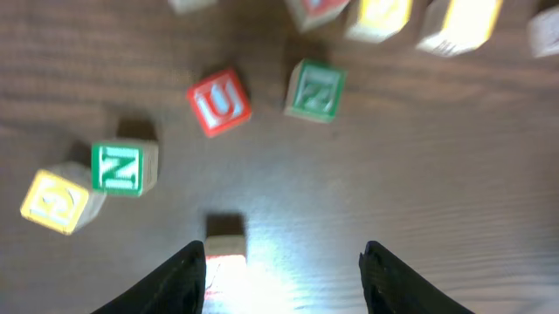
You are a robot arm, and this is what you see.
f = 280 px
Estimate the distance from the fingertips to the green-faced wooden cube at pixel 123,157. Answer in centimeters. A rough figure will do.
12
